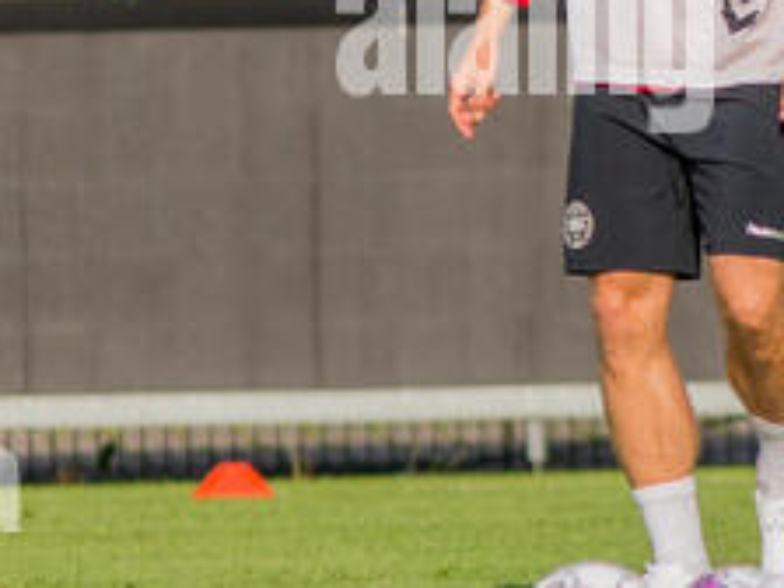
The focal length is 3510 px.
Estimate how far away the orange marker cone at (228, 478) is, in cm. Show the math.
Opposite edges: (194, 489), (272, 488)
Physical size ≈ 25.7 cm
Size in the image = sqrt((272 - 194)^2 + (489 - 488)^2) = 78 px
Depth = focal length * physical size / size in the image = 3510 * 25.7 / 78 = 1156.5 cm
